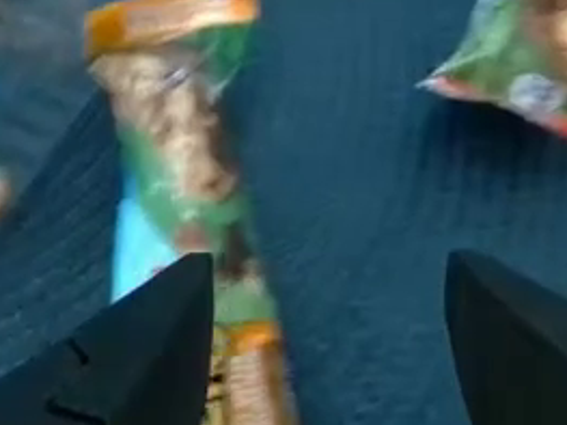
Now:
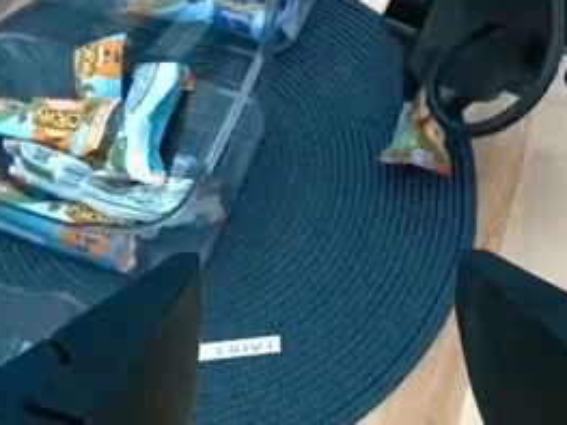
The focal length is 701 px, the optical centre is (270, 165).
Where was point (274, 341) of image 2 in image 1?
out of view
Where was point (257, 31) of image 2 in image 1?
out of view
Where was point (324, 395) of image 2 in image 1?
out of view
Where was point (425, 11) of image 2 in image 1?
out of view
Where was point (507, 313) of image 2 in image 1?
on the gripper
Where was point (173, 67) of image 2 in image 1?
out of view
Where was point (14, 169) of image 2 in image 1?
out of view
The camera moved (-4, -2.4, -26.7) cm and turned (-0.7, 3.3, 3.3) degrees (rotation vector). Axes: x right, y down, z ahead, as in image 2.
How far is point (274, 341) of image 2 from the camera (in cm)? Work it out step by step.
Same point in image 1: out of view, so can't triangulate
Depth ≈ 39.0 cm
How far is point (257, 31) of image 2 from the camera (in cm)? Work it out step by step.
Same point in image 1: out of view, so can't triangulate
Depth ≈ 48.5 cm
